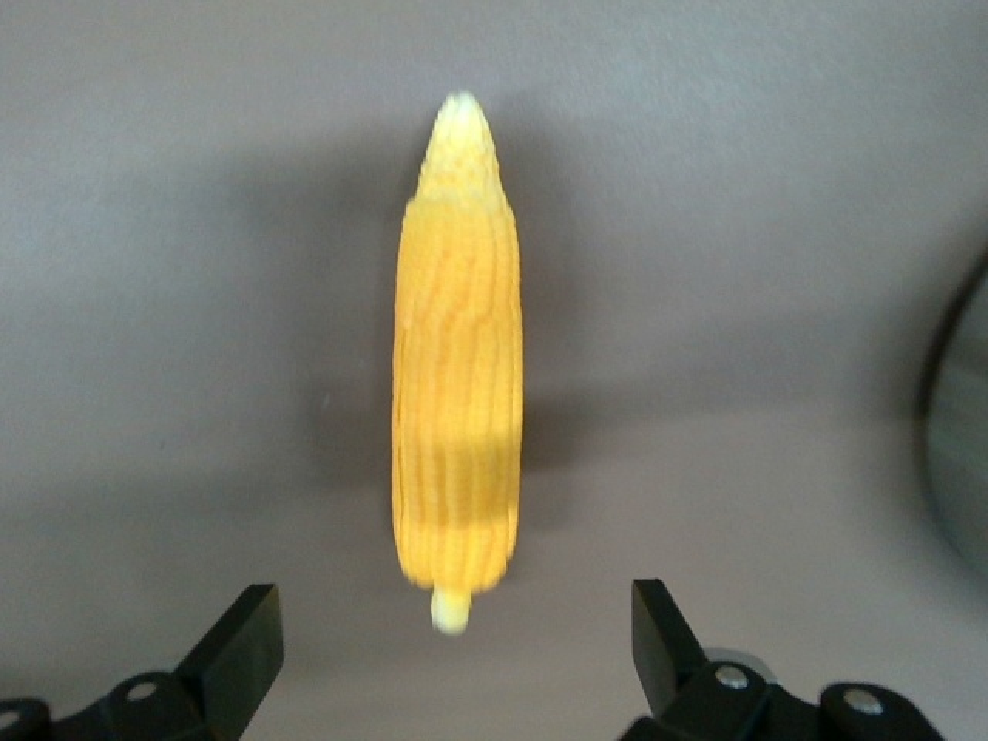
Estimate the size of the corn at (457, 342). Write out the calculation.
Actual size ≈ 20.9 cm
Endpoints: (457, 94), (457, 633)
Apparent size = 633 - 94 = 539 px
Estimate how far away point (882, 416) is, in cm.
24.2
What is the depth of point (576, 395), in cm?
24.6
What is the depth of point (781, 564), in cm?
27.1
